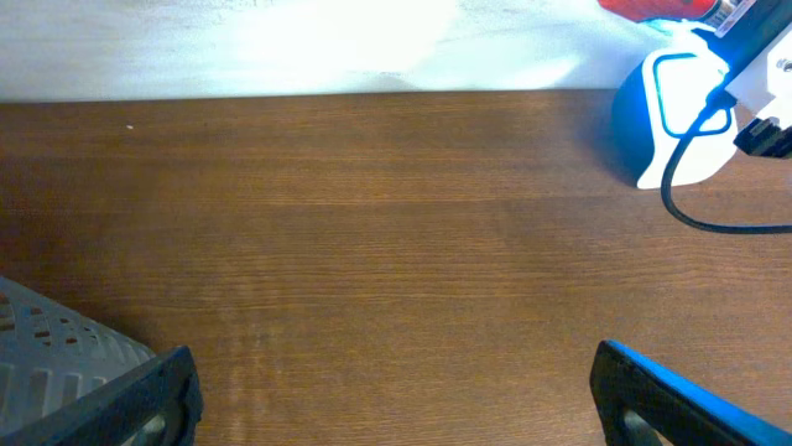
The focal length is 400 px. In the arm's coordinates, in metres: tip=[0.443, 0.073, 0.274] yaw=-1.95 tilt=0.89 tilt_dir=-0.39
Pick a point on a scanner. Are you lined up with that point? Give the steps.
Scanner: pixel (673, 118)
Spot straight below the gripper: (392, 399)
Error right in the picture ≈ 0.273 m
Error up in the picture ≈ 0.251 m
Picture right, in the arm's axes = (cos(yaw), sin(yaw)) = (cos(-1.95), sin(-1.95)) = (-0.370, -0.929)
Picture up, in the arm's axes = (-sin(yaw), cos(yaw)) = (0.929, -0.370)
Move = error right · picture right + error up · picture up = 0.273 · (-0.370, -0.929) + 0.251 · (0.929, -0.370) = (0.132, -0.346) m
Target = tip + move = (0.443, 0.073) + (0.132, -0.346) = (0.575, -0.273) m
Distance to move = √(0.132² + (-0.346)²) = 0.370 m
Lined up (within 0.02 m)? 0.370 ≥ 0.02, so no
